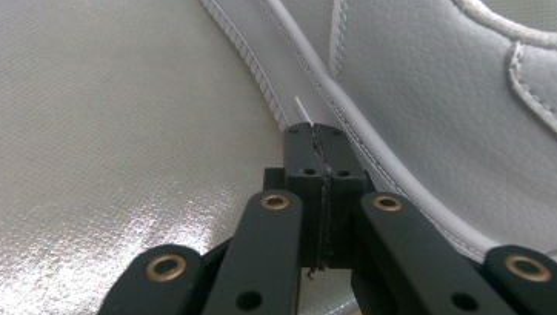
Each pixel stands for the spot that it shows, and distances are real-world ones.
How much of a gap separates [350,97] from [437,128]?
3.4cm

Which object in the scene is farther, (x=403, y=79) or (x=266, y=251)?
(x=403, y=79)

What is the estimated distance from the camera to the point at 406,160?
0.362ft

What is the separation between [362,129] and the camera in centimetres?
11.3

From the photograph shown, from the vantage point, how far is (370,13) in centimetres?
9.9

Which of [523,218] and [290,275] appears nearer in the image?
[290,275]

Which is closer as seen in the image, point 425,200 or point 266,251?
point 266,251

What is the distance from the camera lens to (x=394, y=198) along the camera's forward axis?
0.257 feet

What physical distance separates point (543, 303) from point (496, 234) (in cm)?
5.9

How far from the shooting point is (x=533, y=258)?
0.06 metres

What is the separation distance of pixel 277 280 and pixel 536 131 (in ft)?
0.26

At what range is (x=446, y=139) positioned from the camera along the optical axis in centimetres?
9.7

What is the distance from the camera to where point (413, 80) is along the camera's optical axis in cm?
9.7

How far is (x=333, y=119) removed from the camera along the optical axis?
0.13 m

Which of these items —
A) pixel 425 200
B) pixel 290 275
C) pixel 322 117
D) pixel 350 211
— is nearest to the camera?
pixel 290 275

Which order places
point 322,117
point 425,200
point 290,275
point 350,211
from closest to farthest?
1. point 290,275
2. point 350,211
3. point 425,200
4. point 322,117

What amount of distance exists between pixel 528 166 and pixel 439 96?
3.1cm

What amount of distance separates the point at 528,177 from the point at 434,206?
0.089 feet

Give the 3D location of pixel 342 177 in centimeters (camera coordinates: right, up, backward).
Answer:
(1.6, -0.5, -8.3)

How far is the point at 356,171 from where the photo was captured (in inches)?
3.40

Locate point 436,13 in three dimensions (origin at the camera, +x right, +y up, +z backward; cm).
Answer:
(4.3, 4.0, -8.9)

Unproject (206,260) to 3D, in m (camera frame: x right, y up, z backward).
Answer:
(-0.014, -0.021, -0.068)
